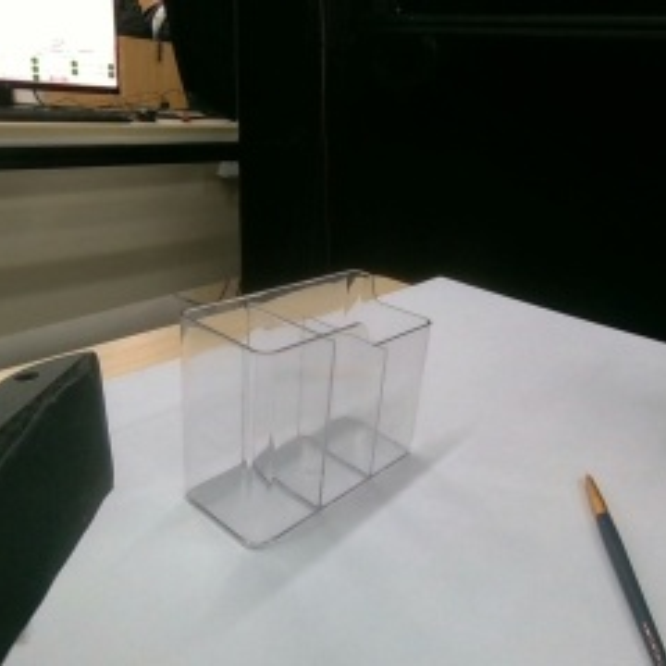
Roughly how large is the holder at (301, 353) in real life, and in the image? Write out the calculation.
True size ≈ 12.2 cm
Edge pixels: (303, 285), (310, 515)
Size in the image = √((310 − 303)² + (515 − 285)²) = 230 px
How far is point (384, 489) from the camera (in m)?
0.329
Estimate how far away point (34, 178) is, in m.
1.399
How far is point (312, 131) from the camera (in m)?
1.378
